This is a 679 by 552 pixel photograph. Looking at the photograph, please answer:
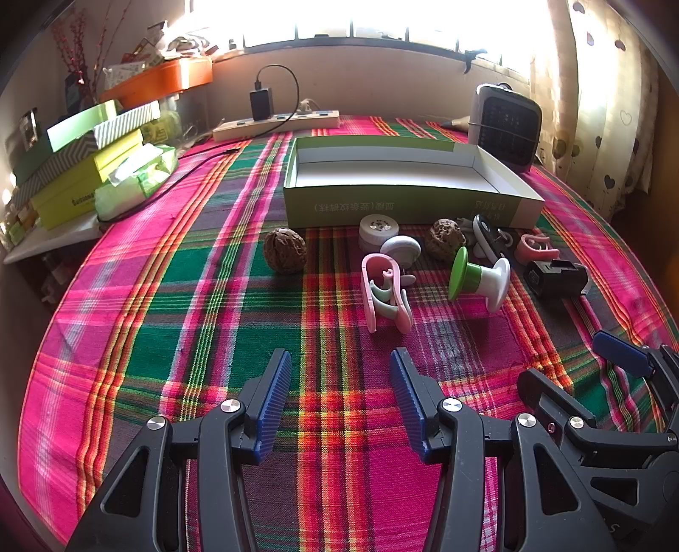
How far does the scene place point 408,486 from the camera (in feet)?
0.277

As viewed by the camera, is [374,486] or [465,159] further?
[465,159]

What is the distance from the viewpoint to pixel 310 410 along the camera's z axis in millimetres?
110

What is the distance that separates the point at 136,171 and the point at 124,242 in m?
0.114

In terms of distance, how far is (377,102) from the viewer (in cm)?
54.5

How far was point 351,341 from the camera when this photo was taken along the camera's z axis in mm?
134

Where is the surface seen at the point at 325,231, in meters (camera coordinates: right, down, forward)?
(-0.011, -0.044, 0.196)

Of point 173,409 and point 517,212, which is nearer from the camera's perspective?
point 173,409

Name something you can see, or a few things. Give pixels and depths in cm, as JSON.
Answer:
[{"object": "pink clip", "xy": [384, 292], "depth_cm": 14.1}, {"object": "charger", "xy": [262, 104], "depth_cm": 40.0}, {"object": "white round cap", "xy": [377, 231], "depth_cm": 16.6}, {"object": "wipes pack", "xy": [138, 184], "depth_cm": 23.4}]

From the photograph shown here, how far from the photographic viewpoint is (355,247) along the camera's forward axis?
0.604ft

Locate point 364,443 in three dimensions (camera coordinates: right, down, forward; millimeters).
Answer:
(11, 67, 98)

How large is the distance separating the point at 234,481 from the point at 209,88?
2.525 ft

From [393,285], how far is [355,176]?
17.3 centimetres

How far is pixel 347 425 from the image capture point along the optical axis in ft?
0.343

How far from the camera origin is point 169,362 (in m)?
0.123

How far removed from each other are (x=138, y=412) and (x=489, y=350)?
19.9 cm

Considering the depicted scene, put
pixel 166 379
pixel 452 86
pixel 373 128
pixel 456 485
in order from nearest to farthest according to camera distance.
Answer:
pixel 456 485, pixel 166 379, pixel 373 128, pixel 452 86

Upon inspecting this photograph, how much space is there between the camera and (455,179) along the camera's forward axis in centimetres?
27.0
